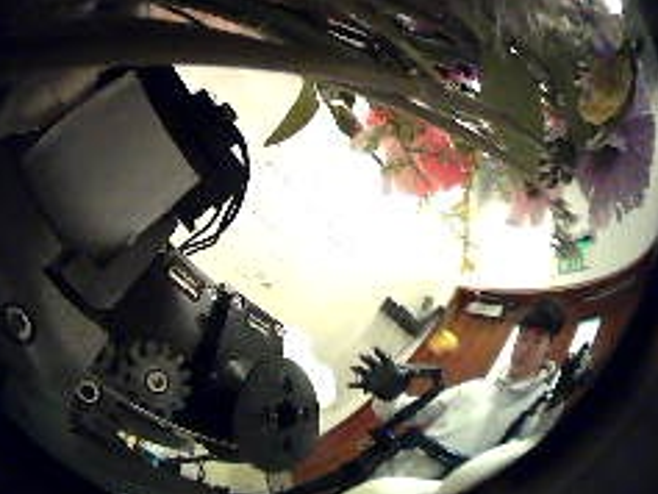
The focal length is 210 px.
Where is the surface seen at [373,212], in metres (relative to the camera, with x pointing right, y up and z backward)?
(0.304, 0.222, -1.456)

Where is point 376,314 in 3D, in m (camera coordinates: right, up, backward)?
(0.321, -0.475, -1.513)

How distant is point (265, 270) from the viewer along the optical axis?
1.242 meters

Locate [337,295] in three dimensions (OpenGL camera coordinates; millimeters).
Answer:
(56, -306, -1403)

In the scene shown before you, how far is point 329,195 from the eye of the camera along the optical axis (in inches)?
52.82

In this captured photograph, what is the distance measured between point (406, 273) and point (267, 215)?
1.049 metres

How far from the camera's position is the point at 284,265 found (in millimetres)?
1277

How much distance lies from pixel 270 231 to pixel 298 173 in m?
0.403

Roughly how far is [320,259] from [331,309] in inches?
12.99

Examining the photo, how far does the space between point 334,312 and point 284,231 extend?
0.600m

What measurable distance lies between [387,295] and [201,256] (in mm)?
1206

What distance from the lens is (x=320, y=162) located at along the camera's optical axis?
1.309 meters

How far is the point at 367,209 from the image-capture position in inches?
56.72

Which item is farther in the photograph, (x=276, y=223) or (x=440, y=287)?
(x=440, y=287)

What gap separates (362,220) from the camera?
4.695ft

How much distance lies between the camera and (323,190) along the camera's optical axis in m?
1.326

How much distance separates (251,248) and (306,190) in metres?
0.489

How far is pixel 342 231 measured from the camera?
1386 mm

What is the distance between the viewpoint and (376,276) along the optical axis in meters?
1.490
